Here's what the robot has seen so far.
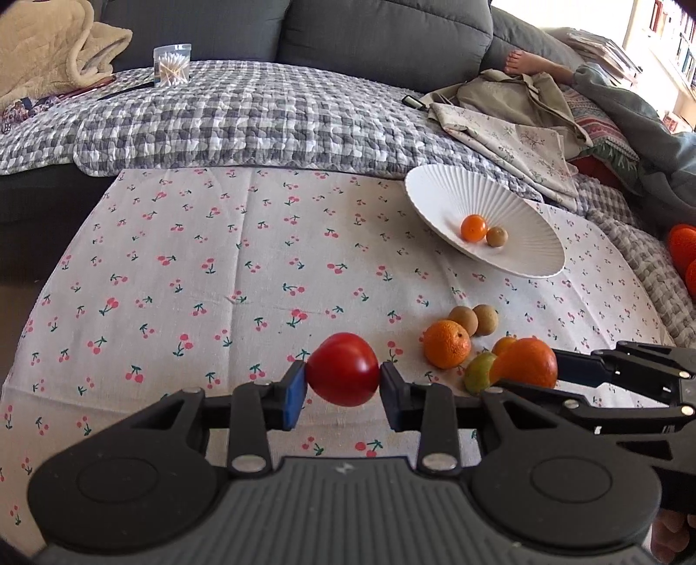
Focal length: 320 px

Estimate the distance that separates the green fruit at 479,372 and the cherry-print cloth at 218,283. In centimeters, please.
21.7 cm
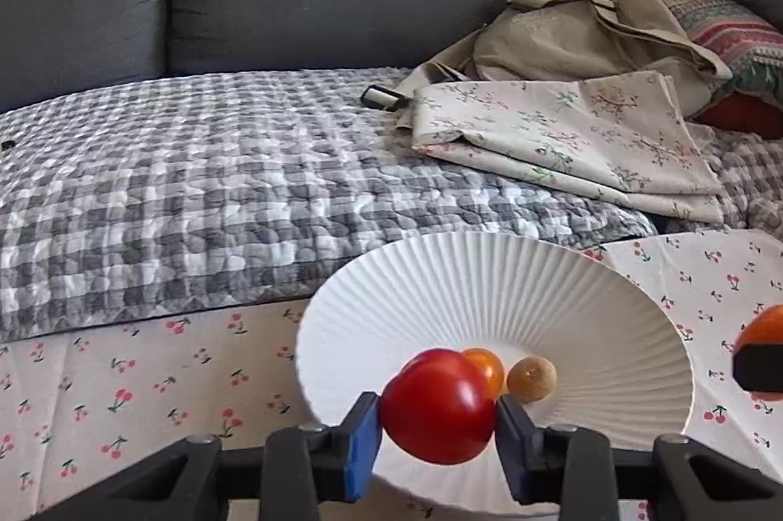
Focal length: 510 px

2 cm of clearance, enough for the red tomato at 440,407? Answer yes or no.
No
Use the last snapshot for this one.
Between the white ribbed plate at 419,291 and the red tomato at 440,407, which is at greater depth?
The white ribbed plate
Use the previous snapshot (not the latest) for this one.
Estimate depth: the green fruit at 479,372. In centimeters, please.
21.9 cm
